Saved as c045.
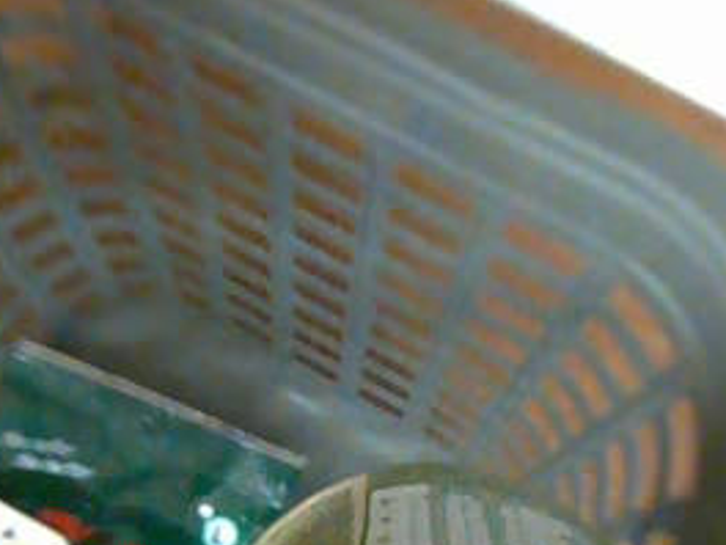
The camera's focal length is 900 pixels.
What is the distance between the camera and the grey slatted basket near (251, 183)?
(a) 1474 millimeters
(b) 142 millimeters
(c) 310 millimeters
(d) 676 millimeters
c
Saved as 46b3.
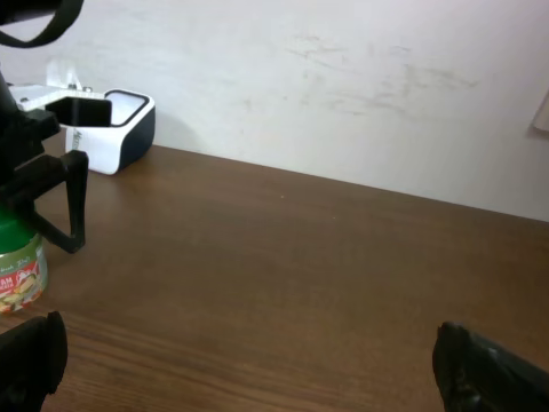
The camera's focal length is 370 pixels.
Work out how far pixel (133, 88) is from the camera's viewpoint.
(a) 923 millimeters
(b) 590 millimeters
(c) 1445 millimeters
b
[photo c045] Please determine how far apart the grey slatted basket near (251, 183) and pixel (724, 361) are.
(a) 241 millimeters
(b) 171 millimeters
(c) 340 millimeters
b
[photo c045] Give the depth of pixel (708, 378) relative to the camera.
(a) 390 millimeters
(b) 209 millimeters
b
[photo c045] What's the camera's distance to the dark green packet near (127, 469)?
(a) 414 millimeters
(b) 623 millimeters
a
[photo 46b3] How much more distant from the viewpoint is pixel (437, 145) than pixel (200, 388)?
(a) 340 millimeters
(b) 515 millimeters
a
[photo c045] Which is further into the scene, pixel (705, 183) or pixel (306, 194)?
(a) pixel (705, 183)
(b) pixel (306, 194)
b
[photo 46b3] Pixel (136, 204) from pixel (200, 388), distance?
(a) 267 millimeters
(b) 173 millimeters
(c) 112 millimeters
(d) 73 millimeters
a
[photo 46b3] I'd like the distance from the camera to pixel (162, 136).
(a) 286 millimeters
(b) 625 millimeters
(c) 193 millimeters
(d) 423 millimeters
b
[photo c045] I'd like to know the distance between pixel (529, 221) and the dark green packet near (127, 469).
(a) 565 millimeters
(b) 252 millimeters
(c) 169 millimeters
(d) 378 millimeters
b
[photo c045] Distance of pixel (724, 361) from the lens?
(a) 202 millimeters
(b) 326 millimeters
a
